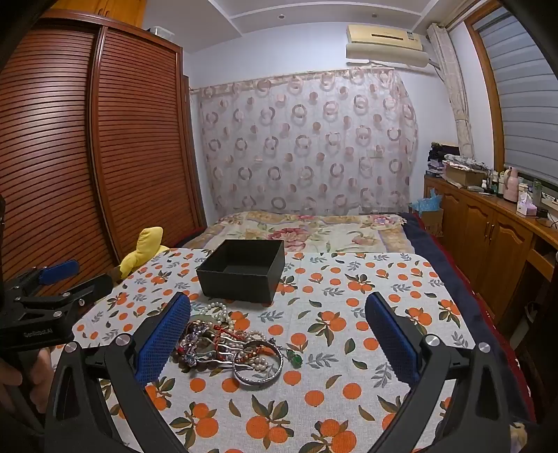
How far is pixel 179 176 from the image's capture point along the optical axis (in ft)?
4.123

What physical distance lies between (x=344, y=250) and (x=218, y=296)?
847 millimetres

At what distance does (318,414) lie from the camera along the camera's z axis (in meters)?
0.159

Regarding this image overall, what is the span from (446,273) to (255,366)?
3.033 feet

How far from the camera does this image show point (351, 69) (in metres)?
1.595

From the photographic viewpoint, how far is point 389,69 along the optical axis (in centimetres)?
148.0

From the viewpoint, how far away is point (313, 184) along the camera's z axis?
2165 mm

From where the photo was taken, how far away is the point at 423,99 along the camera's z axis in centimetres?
152.4

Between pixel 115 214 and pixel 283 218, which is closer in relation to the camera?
pixel 115 214

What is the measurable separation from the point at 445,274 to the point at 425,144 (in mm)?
1711

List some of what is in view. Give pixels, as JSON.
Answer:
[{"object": "silver bangle", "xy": [258, 366]}]

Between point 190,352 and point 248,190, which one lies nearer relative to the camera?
point 190,352

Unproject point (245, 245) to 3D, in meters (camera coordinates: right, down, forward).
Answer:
(-0.068, 0.022, 0.444)

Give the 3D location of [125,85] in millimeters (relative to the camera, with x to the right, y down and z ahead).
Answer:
(-778, -767, 680)

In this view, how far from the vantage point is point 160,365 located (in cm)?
7.2

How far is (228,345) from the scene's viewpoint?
25.4 cm

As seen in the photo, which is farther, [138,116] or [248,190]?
[248,190]

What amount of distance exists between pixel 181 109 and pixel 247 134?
99.3 cm
